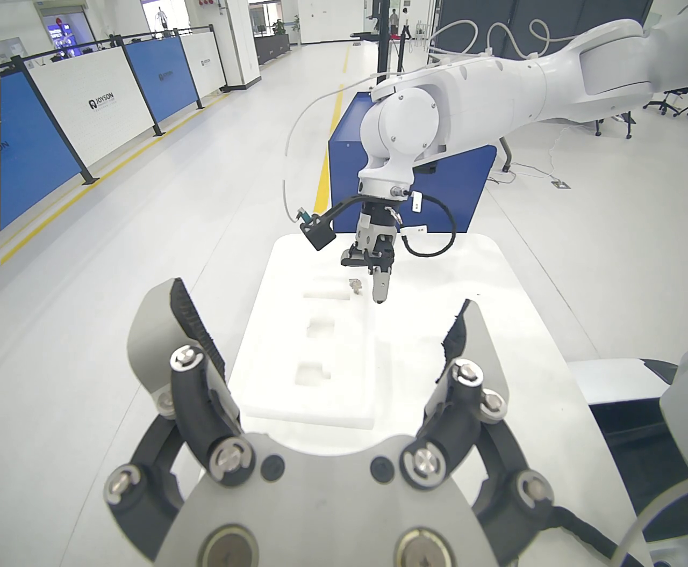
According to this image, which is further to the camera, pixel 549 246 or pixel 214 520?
pixel 549 246

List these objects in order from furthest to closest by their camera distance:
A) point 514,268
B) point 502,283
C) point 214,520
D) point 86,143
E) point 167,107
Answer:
point 167,107, point 86,143, point 514,268, point 502,283, point 214,520

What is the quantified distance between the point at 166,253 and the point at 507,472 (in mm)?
2021

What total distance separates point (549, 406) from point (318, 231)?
1.495 ft

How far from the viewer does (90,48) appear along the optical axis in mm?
2504

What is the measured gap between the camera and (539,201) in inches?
76.09

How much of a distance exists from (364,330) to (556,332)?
1.25 m

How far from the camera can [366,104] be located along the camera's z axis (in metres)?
0.94

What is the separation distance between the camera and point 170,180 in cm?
250.4

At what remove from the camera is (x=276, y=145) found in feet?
9.59

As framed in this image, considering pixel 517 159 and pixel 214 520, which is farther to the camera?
pixel 517 159

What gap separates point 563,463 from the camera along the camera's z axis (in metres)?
0.34

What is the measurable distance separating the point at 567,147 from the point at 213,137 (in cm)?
417.5

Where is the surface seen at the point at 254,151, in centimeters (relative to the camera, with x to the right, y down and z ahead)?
(-83.0, -152.8, 283.2)

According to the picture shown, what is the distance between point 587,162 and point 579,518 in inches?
134.82

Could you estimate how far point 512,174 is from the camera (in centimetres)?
222.1

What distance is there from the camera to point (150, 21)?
12.472 ft

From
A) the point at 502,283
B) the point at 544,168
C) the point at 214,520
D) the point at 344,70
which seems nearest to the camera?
the point at 214,520

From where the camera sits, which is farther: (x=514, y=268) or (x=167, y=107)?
(x=167, y=107)

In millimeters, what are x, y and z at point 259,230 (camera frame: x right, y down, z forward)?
(-495, -416, 1829)

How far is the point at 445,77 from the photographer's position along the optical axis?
0.30 metres

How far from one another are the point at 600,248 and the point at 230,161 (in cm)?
321.7

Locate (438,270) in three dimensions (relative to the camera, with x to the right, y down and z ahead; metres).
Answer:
(0.263, -0.044, 0.613)
